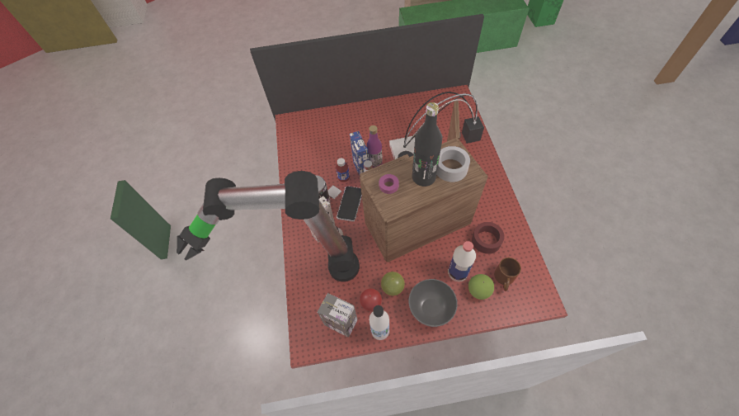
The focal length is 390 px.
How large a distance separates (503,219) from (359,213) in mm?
553

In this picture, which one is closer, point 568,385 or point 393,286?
point 393,286

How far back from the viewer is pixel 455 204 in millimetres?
1284

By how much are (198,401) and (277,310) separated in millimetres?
529

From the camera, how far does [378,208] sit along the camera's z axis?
119.3cm

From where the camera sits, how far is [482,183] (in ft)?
4.104

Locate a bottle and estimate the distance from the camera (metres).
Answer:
(462, 262), 1.243 metres

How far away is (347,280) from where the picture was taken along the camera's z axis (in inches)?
54.41

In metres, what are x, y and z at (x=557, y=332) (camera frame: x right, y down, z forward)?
(0.913, 0.604, 1.909)

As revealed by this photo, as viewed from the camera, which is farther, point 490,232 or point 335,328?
point 490,232

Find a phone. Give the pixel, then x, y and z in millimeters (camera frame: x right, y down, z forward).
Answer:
[350,204], at (-77, -15, 1551)

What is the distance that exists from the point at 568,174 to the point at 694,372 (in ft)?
3.785

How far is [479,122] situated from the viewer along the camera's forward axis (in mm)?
1635

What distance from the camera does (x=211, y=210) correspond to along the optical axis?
1.110 metres

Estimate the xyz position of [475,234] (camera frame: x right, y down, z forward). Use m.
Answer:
(0.382, 0.094, 1.414)

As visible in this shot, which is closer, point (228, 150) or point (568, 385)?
point (568, 385)

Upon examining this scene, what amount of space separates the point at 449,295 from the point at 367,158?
0.592 m

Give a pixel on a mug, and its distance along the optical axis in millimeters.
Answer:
[509,269], 1385 millimeters

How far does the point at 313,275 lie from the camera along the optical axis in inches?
55.64

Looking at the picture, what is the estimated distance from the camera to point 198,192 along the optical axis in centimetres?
243.8
